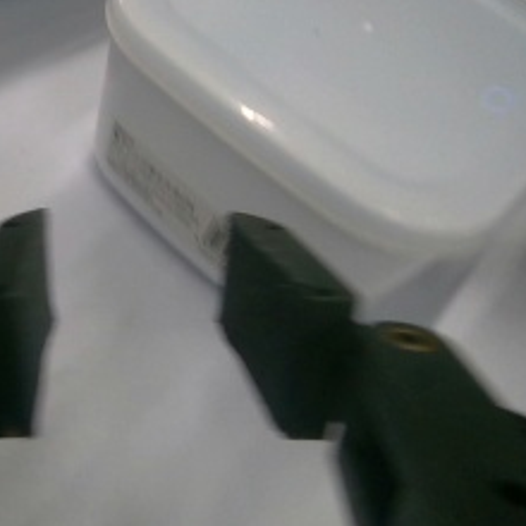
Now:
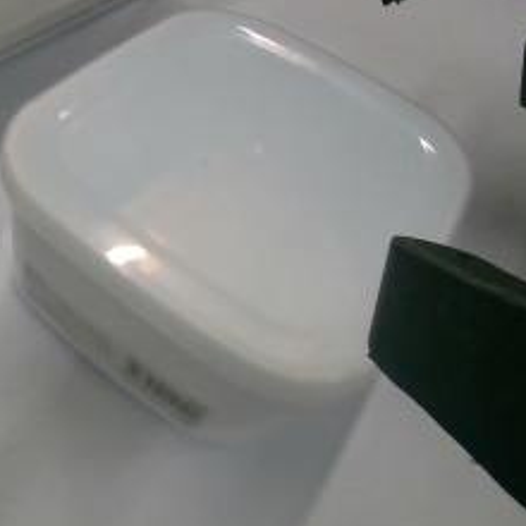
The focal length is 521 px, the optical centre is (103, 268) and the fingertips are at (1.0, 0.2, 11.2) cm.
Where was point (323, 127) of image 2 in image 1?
[434, 17]
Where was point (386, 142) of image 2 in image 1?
[498, 35]
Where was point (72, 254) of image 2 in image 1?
[179, 93]
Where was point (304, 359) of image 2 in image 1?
[423, 210]
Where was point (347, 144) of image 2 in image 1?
[458, 35]
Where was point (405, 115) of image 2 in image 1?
[520, 15]
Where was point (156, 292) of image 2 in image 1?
[269, 132]
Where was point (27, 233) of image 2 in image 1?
[129, 77]
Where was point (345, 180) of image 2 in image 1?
[454, 67]
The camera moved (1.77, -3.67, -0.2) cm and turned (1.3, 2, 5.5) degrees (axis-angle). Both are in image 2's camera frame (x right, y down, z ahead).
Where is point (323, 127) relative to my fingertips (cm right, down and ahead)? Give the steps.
Same point in image 1: (434, 17)
Lens distortion: small
Corrected for the turn = (434, 17) rotated by (-1.3, -2, -5.5) degrees = (382, 8)
Parallax in y = 8 - 127 = -119 px
Pixels from centre = 8 - 268 = -260 px
Depth = (focal length * move down - pixels from centre * move ahead) / parallax = (521 * (-3.67) - (-260) * (-0.2)) / (-119) = (-1912.07 - 52) / (-119) = -1964.07 / (-119) = 16.5 cm
Right of the camera = (x - centre x) * depth / focal length = (323 - 103) * 16.5 / 521 = 7.0 cm
Down from the camera = (y - centre y) * depth / focal length = (127 - 268) * 16.5 / 521 = -4.5 cm
From the fingertips = (right, down, depth) - fingertips = (7.0, -4.5, 16.5) - (1.0, 0.2, 11.2) = (6.0, -4.7, 5.3) cm
Between the fingers? no
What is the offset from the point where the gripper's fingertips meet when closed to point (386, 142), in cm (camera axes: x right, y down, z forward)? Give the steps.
Same point in image 1: (498, 35)
Lens distortion: small
Corrected for the turn = (498, 35) rotated by (-1.3, -2, -5.5) degrees = (444, 20)
Parallax in y = 20 - 142 = -122 px
Pixels from centre = 20 - 268 = -248 px
Depth = (focal length * move down - pixels from centre * move ahead) / parallax = (521 * (-3.67) - (-248) * (-0.2)) / (-122) = (-1912.07 - 49.6) / (-122) = -1961.67 / (-122) = 16.1 cm
Right of the camera = (x - centre x) * depth / focal length = (386 - 103) * 16.1 / 521 = 8.7 cm
Down from the camera = (y - centre y) * depth / focal length = (142 - 268) * 16.1 / 521 = -3.9 cm
From the fingertips = (right, down, depth) - fingertips = (8.7, -3.9, 16.1) - (1.0, 0.2, 11.2) = (7.7, -4.1, 4.9) cm
Between the fingers? no
